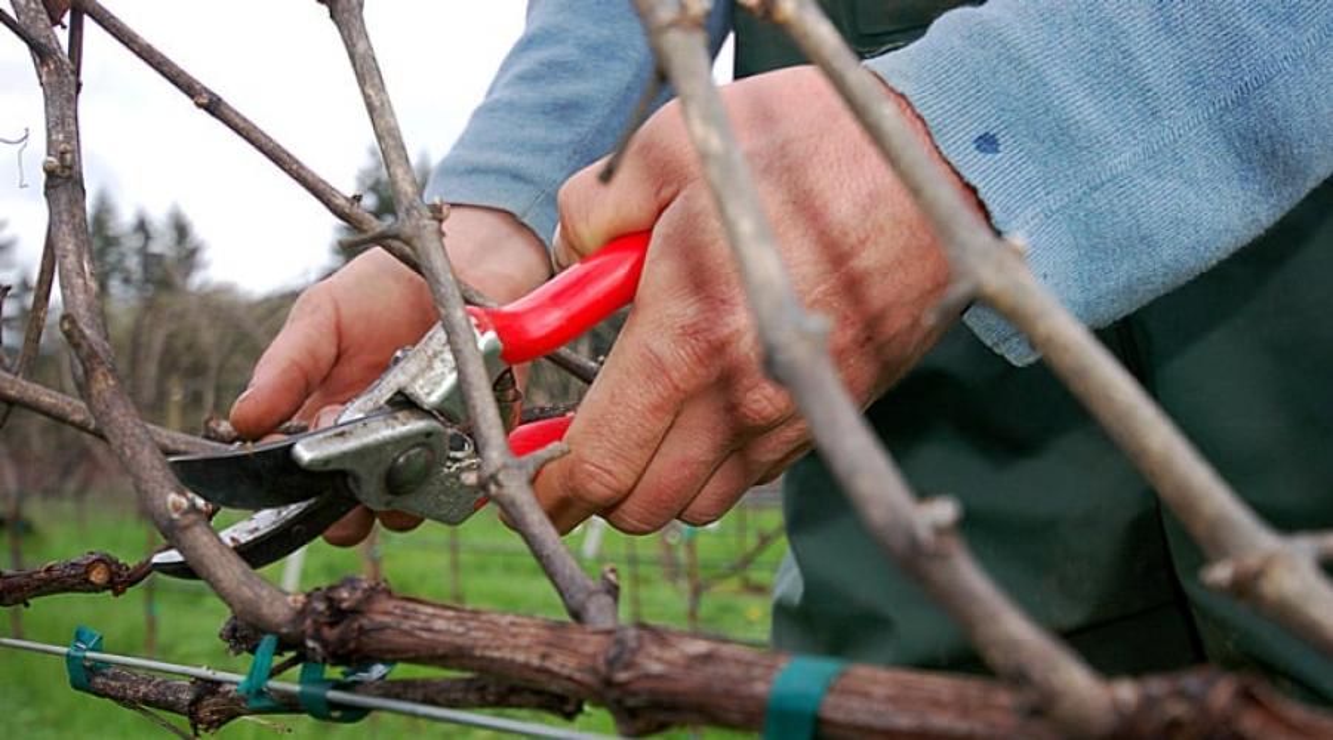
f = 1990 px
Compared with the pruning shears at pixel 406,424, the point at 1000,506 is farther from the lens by 112 millimeters.
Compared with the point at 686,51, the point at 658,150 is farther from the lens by 138 millimeters.
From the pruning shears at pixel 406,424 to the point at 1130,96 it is 194 millimeters.
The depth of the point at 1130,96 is 463 millimeters.
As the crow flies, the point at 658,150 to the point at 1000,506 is 199 millimeters.
